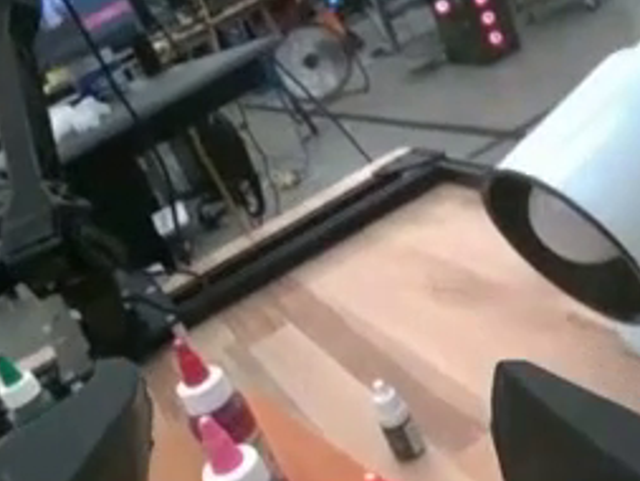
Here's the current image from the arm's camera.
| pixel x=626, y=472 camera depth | 7.7 cm |
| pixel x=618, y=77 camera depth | 42.2 cm |
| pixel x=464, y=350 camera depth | 55.9 cm |
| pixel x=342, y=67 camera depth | 454.8 cm |
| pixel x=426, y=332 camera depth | 60.2 cm |
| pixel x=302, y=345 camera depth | 65.8 cm |
